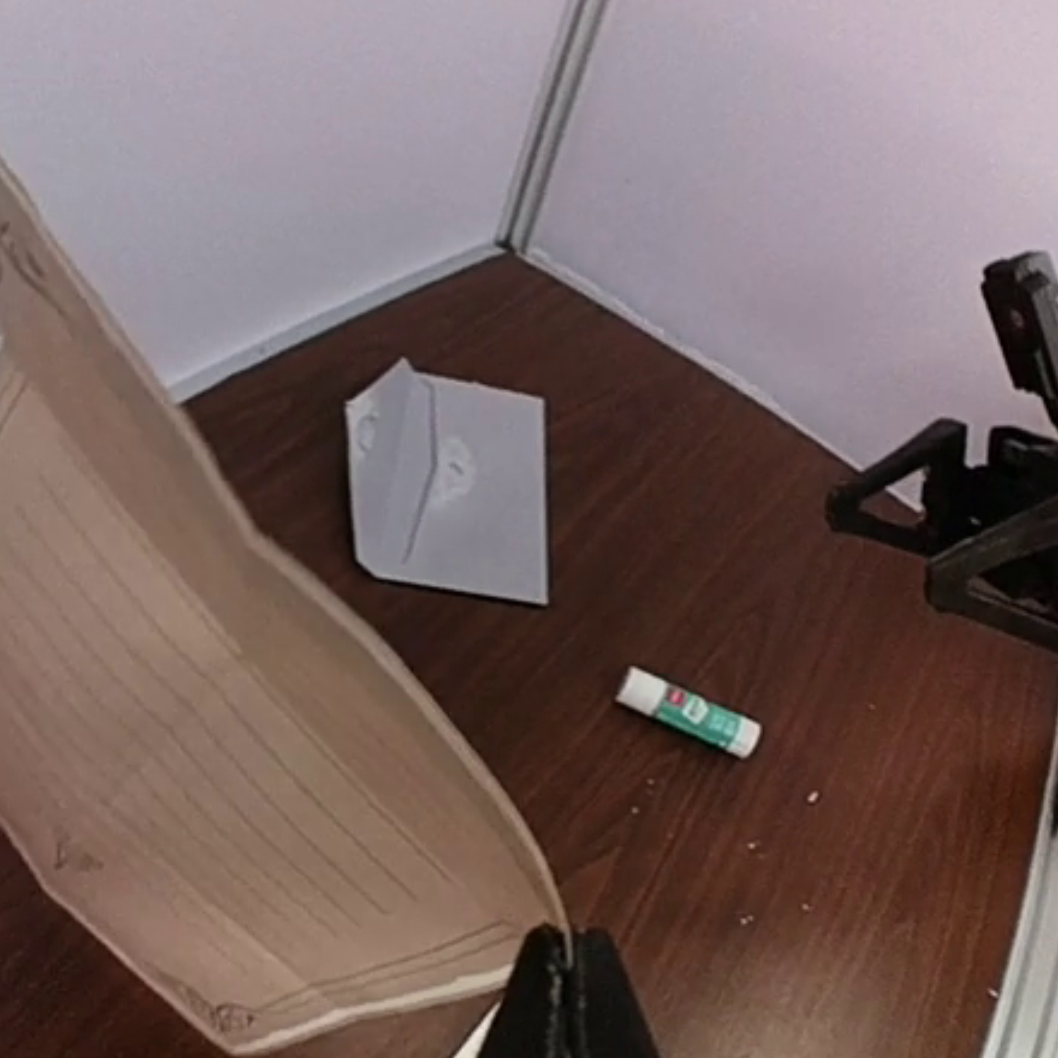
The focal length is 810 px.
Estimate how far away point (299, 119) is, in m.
0.515
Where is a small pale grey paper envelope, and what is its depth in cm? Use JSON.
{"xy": [446, 453], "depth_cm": 59.1}
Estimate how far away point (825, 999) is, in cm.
39.1
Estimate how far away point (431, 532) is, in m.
0.536
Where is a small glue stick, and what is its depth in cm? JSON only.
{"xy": [648, 693], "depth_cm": 47.7}
